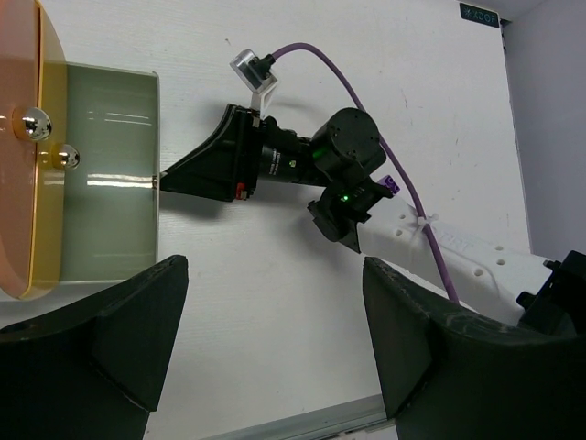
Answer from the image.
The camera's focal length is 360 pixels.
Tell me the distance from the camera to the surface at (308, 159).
40.6 cm.
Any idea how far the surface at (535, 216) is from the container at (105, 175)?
81.2 cm.
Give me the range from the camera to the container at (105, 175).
42.9 cm.
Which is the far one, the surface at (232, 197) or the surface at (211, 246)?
The surface at (211, 246).
